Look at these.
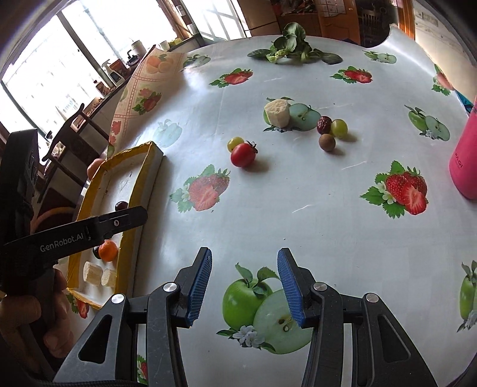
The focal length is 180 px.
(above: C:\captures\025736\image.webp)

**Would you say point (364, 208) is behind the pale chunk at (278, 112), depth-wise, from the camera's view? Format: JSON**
{"value": false}

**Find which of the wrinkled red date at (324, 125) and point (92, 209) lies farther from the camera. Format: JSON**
{"value": "point (92, 209)"}

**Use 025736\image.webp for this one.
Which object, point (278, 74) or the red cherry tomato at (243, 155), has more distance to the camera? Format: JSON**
{"value": "point (278, 74)"}

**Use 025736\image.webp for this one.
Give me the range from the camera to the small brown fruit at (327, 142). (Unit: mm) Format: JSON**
{"value_mm": 195}

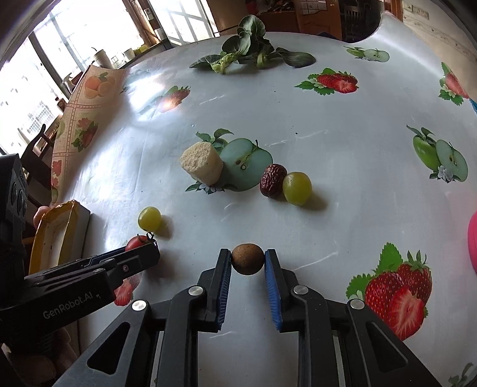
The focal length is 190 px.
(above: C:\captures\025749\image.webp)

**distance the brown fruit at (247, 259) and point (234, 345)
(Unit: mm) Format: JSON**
{"value_mm": 69}

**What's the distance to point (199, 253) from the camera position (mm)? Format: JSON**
{"value_mm": 152}

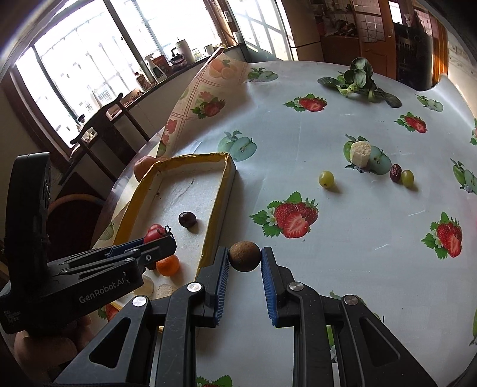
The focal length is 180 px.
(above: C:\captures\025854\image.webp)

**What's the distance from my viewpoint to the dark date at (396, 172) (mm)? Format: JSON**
{"value_mm": 206}

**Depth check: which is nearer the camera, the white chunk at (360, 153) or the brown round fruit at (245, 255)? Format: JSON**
{"value": "brown round fruit"}

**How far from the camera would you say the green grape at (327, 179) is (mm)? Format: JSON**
{"value_mm": 242}

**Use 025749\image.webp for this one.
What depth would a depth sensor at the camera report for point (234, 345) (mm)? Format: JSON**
{"value_mm": 101}

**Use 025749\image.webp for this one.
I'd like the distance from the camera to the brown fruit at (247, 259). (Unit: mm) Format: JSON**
{"value_mm": 106}

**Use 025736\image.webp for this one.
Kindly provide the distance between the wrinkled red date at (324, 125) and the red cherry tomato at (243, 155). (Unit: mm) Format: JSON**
{"value_mm": 118}

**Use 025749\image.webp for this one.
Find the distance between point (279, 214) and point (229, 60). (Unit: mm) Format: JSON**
{"value_mm": 248}

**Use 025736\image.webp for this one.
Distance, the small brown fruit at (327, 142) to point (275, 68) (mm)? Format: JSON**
{"value_mm": 247}

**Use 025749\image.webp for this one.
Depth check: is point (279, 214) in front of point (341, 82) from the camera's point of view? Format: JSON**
{"value": true}

